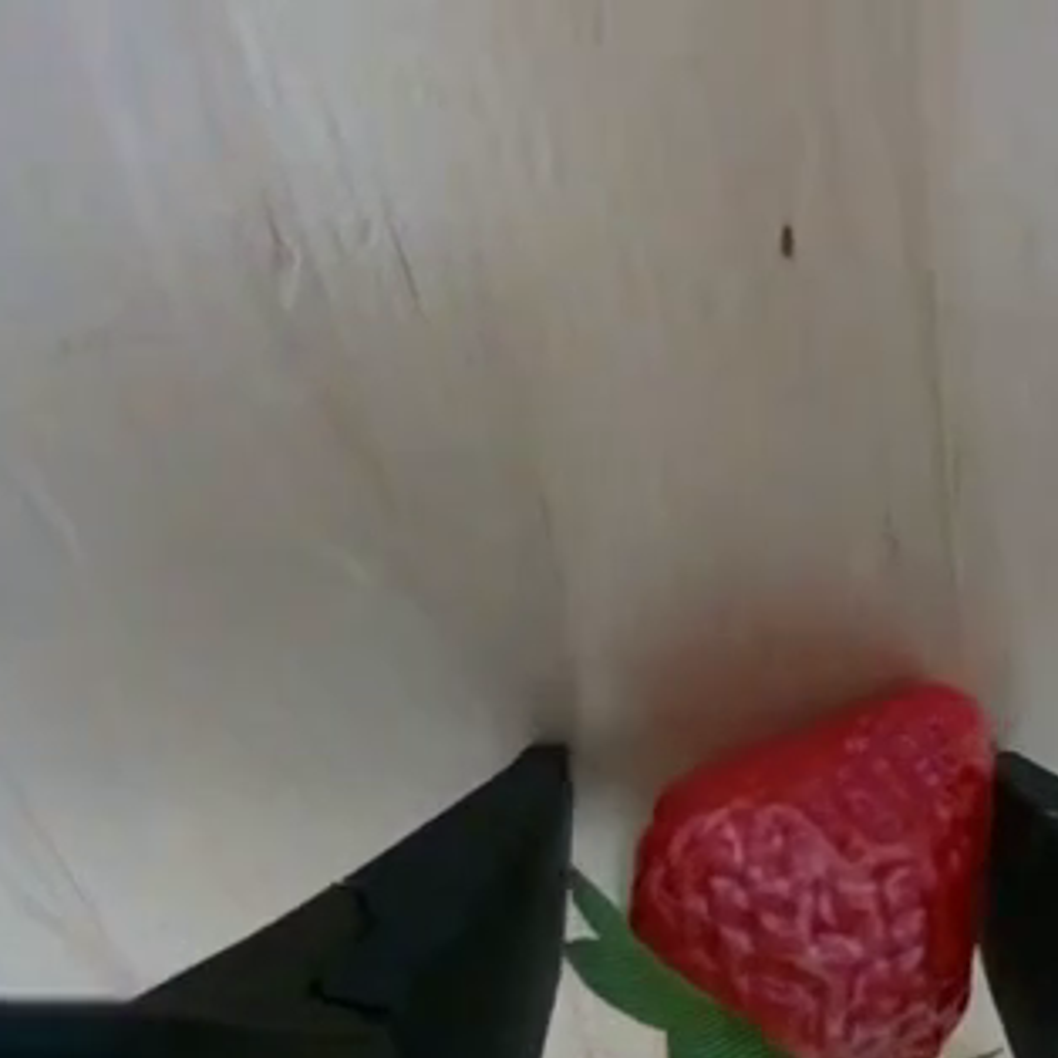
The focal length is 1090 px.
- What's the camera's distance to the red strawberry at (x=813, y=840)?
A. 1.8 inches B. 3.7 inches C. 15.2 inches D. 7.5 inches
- B. 3.7 inches
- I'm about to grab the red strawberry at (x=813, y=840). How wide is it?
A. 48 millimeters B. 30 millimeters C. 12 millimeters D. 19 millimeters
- B. 30 millimeters
